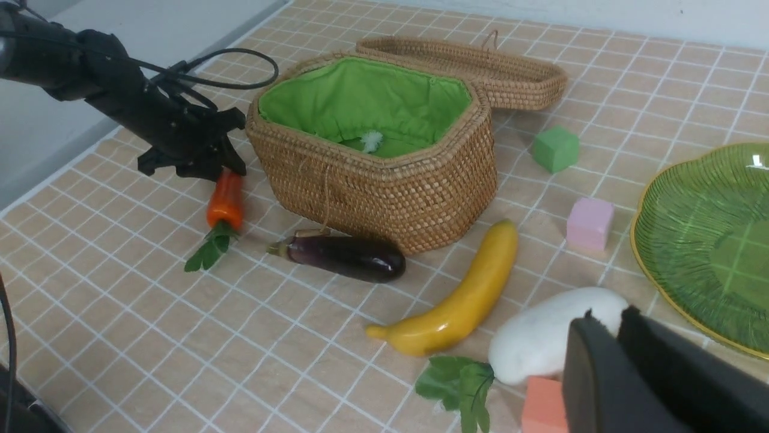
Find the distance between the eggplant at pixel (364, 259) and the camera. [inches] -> The camera is 21.7 in from the eggplant at pixel (364, 259).
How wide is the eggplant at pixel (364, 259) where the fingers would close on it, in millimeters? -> I'd say 39 mm.
